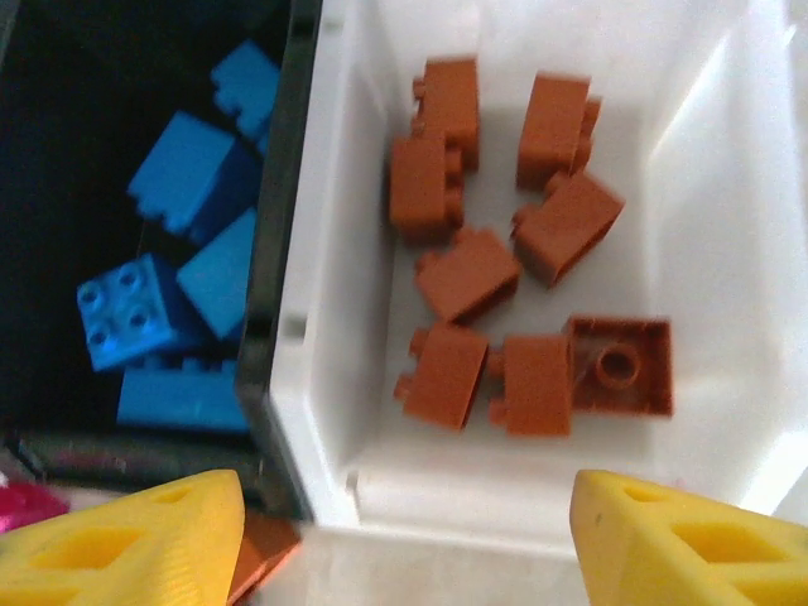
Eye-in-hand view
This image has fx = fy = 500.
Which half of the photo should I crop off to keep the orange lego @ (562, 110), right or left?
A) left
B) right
A
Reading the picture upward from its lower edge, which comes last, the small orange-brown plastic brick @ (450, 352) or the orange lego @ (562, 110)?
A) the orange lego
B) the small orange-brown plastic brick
A
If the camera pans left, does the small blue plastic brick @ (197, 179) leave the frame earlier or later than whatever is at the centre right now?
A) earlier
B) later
B
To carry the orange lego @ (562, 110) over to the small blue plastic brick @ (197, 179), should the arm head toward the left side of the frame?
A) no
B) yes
B
